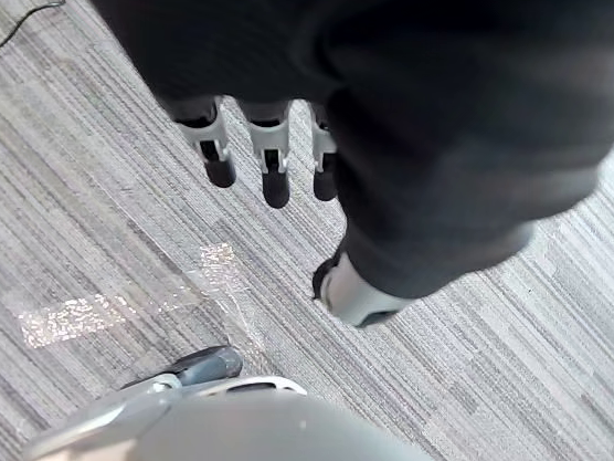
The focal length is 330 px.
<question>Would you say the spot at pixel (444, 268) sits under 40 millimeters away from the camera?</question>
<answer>no</answer>
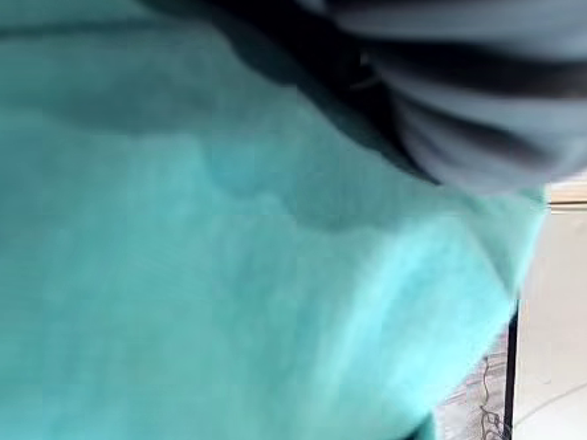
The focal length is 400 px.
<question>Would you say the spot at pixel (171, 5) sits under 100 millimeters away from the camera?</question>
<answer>yes</answer>
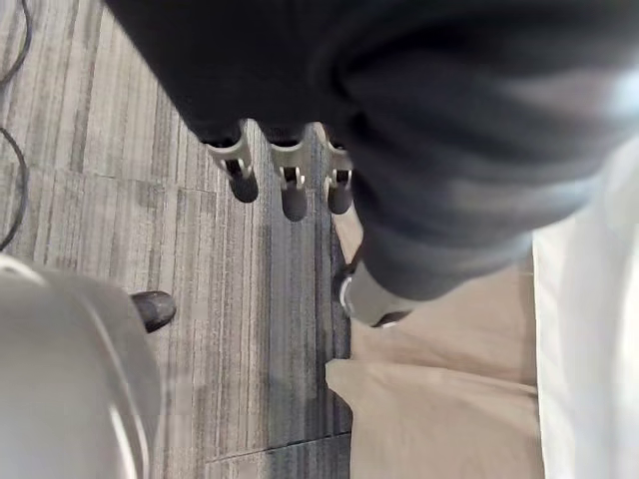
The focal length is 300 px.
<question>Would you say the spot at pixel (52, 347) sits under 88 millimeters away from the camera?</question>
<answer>no</answer>
